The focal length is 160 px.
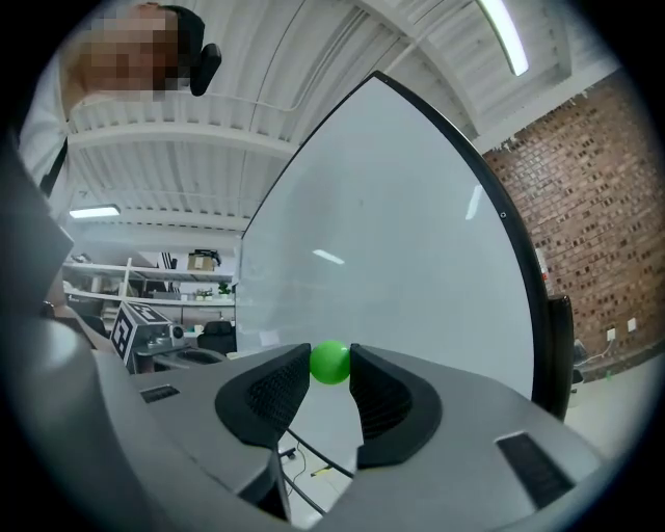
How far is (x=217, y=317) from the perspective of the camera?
3039mm

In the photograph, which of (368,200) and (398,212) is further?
(368,200)

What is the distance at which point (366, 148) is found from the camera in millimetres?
269

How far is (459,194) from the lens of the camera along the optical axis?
149 millimetres

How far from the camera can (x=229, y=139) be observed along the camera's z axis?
1.202m

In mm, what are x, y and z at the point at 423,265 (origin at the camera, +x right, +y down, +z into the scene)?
(114, 1, 179)

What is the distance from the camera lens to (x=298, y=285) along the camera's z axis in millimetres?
383

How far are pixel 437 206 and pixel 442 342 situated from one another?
165 mm

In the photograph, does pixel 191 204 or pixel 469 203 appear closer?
pixel 469 203

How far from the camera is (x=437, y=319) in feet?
0.516

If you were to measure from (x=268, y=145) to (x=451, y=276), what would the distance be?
1994mm

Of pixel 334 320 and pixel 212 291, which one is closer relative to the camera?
pixel 334 320

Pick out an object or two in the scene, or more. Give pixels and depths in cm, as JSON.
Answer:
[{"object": "little green magnet", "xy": [331, 363], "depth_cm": 9.8}]

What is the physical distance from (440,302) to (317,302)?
229mm

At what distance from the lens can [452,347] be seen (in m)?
0.139

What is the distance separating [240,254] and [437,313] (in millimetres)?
1106

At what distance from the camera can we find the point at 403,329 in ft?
0.614

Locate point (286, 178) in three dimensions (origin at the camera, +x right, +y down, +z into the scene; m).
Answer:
(-0.174, -0.332, 0.547)
